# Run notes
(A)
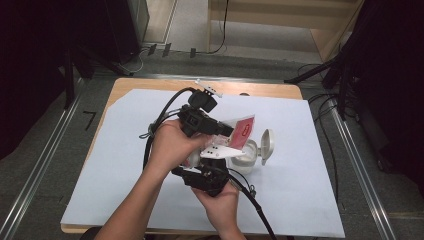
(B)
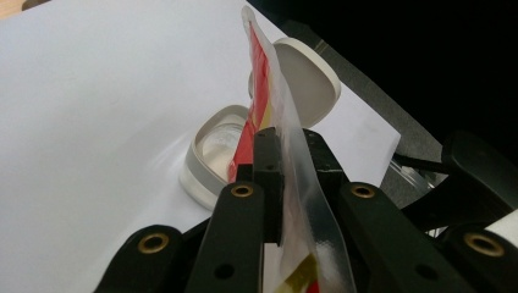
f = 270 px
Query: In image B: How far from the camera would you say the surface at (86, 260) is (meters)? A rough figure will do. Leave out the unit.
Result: 0.24
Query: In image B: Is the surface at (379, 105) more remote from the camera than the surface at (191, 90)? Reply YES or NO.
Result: YES
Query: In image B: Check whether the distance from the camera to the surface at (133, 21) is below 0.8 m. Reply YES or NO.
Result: YES
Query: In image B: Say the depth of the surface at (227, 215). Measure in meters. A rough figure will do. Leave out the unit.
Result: 0.07
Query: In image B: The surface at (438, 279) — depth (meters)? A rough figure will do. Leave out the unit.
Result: 0.05
